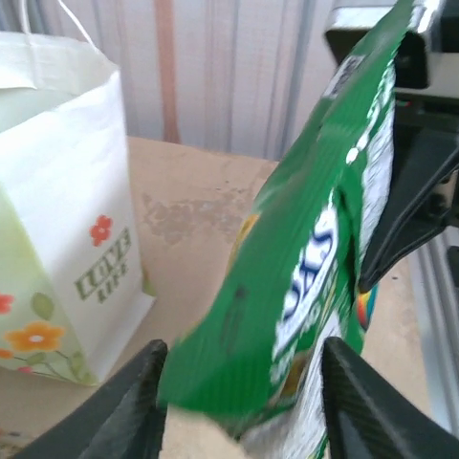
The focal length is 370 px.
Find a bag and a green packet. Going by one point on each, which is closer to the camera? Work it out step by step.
Bag: pixel (40, 295), depth ≈ 26.5 cm
Green packet: pixel (245, 370), depth ≈ 6.2 cm
Comparison: 6.2 < 26.5
Closer to the camera: green packet
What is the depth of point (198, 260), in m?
0.484
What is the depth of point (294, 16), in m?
0.563
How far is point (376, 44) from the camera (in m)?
0.105
